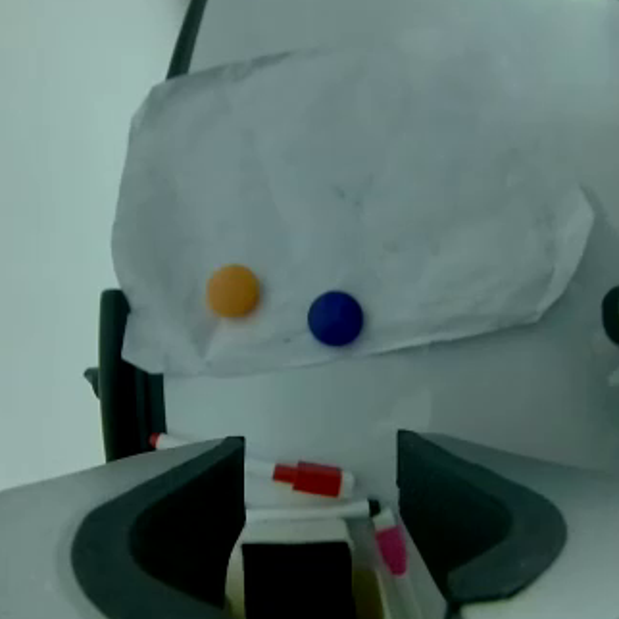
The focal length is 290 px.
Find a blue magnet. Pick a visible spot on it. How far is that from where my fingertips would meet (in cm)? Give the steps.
Where the fingertips would meet: at (329, 426), depth ≈ 11.0 cm
Blue magnet: at (335, 316), depth ≈ 15.0 cm
Ahead = object depth − fingertip depth = 15.0 − 11.0 = 4.0 cm
Right of the fingertips ≈ 0.5 cm
Down from the fingertips ≈ -4.1 cm
Distance = √(ahead² + right² + down²) = √(4.0² + 0.5² + (-4.1)²) = 5.7 cm
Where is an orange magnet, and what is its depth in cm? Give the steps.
Location: (233, 291)
Opposite edges: (206, 291), (260, 291)
Size in pixels = 260 − 206 = 54 px
Actual size ≈ 3.1 cm
Distance = focal length × actual size / size in pixels = 290 × 3.1 / 54 = 16.6 cm
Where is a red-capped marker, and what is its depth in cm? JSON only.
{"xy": [308, 475], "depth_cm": 13.6}
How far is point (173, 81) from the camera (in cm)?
17.6
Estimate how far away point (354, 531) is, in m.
0.13
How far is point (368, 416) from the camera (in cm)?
14.8
